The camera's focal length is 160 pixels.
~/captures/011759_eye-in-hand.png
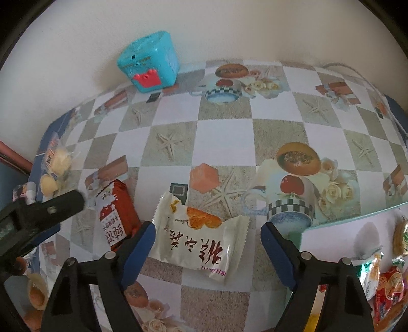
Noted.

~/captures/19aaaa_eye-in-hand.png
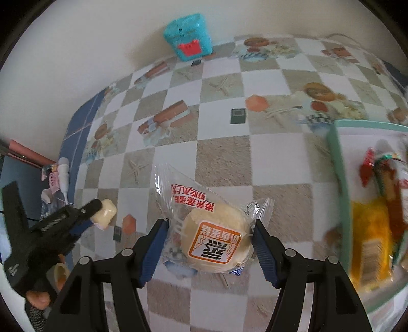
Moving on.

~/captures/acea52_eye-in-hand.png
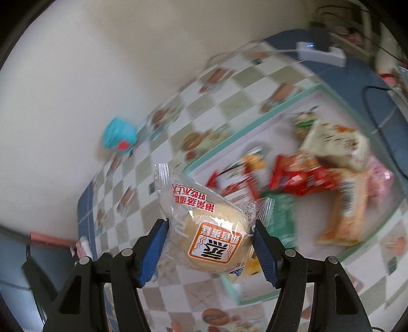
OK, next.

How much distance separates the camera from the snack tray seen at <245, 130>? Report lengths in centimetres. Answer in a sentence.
Seen from the camera, the snack tray seen at <245, 130> lies at a depth of 23.3 cm.

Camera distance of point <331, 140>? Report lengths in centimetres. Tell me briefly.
The z-distance from the camera to point <331, 140> is 14.3 cm.

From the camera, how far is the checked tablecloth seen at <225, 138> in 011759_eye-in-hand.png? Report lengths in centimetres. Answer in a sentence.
The photo places the checked tablecloth seen at <225, 138> in 011759_eye-in-hand.png at a depth of 16.9 cm.

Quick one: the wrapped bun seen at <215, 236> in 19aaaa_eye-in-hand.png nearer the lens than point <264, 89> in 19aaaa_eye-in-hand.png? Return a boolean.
true

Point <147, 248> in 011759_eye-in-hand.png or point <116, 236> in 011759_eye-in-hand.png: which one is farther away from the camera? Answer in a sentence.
Measured from the camera, the farther of point <147, 248> in 011759_eye-in-hand.png and point <116, 236> in 011759_eye-in-hand.png is point <116, 236> in 011759_eye-in-hand.png.

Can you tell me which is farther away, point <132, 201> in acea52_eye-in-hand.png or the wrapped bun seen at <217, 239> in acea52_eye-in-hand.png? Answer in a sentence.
Depth comparison of point <132, 201> in acea52_eye-in-hand.png and the wrapped bun seen at <217, 239> in acea52_eye-in-hand.png: the farther is point <132, 201> in acea52_eye-in-hand.png.

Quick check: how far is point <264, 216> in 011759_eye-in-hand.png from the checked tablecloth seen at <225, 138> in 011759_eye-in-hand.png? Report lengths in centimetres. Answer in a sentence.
The straight-line distance between point <264, 216> in 011759_eye-in-hand.png and the checked tablecloth seen at <225, 138> in 011759_eye-in-hand.png is 9.3 cm.

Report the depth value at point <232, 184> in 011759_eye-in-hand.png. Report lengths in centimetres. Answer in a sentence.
Point <232, 184> in 011759_eye-in-hand.png has a depth from the camera of 15.1 cm.

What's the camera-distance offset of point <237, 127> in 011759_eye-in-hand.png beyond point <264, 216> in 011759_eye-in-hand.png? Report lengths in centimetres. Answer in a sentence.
Behind point <264, 216> in 011759_eye-in-hand.png, at a greater camera distance, sits point <237, 127> in 011759_eye-in-hand.png, by 3.6 cm.

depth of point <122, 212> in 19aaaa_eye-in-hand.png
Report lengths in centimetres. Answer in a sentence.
The distance between the lens and point <122, 212> in 19aaaa_eye-in-hand.png is 21.0 cm.

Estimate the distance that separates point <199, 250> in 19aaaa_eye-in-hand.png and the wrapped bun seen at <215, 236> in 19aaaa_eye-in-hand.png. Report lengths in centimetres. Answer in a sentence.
A string stretched from point <199, 250> in 19aaaa_eye-in-hand.png to the wrapped bun seen at <215, 236> in 19aaaa_eye-in-hand.png would measure 1.4 cm.

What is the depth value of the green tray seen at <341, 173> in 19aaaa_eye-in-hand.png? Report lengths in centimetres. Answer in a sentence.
Along the camera's viewing axis, the green tray seen at <341, 173> in 19aaaa_eye-in-hand.png is 11.6 cm out.

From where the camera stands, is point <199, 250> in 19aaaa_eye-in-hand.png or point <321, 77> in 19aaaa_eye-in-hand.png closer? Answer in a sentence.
From the camera's viewpoint, the closer of point <199, 250> in 19aaaa_eye-in-hand.png and point <321, 77> in 19aaaa_eye-in-hand.png is point <199, 250> in 19aaaa_eye-in-hand.png.

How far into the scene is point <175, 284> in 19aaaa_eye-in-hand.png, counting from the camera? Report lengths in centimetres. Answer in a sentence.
The distance from the camera to point <175, 284> in 19aaaa_eye-in-hand.png is 15.9 cm.

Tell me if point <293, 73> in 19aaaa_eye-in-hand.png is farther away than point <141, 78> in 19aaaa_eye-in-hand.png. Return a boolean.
false

